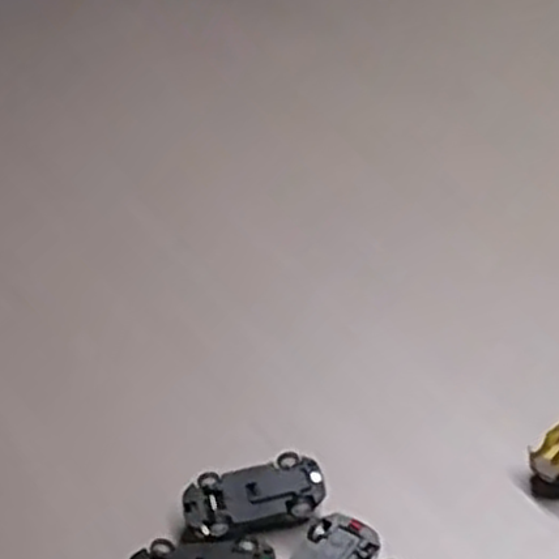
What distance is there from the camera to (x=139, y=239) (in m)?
1.382

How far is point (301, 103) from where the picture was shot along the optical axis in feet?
4.522

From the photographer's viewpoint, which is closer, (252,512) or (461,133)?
(252,512)

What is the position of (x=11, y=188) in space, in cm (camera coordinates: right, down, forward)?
(-34.6, -11.5, 124.9)

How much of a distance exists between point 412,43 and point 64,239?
0.549 m

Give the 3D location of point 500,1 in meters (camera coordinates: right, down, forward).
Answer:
(0.291, -0.362, 1.299)

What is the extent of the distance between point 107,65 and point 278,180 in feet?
0.911

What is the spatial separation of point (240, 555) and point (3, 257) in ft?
3.134

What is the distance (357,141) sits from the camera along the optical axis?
136.7 cm

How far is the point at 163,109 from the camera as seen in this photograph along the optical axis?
1.339 meters

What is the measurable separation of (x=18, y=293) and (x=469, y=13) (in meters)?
0.716

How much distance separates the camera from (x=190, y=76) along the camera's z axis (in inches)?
52.23

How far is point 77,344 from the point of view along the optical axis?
4.587 feet

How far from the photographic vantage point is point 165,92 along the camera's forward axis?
1.330 metres

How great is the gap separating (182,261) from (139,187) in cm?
14.4

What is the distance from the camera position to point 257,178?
53.78 inches

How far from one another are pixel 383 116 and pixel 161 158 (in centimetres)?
31.5

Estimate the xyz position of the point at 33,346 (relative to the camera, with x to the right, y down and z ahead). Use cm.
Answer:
(-35.7, 9.9, 138.1)

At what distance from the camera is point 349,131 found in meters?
1.363
